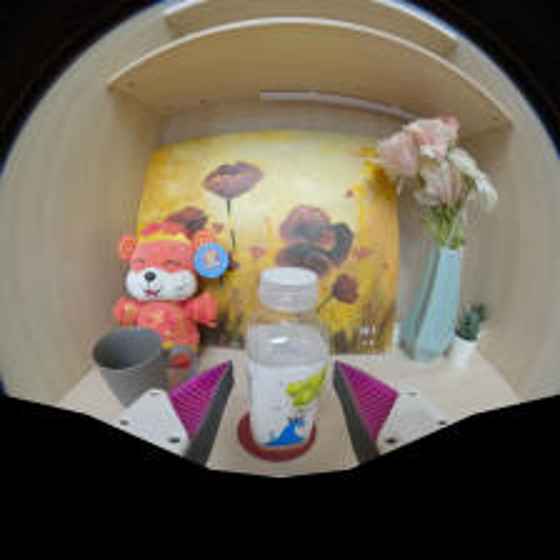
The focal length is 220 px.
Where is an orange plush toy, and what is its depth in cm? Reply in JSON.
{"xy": [161, 276], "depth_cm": 26.2}
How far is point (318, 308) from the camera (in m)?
0.348
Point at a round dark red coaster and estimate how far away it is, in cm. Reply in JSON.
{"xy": [243, 428], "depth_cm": 20.3}
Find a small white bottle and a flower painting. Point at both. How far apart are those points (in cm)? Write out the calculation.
Small white bottle: pixel (286, 343), depth ≈ 13.2 cm
Flower painting: pixel (318, 203), depth ≈ 34.0 cm
Gap across the image ≈ 17.3 cm
Depth gap = 34.0 − 13.2 = 20.8 cm
Straight-line distance = √(gap across the image² + depth gap²) = √(17.3² + 20.8²) = 27.1 cm
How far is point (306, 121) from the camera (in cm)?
35.8
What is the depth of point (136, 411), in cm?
7.1
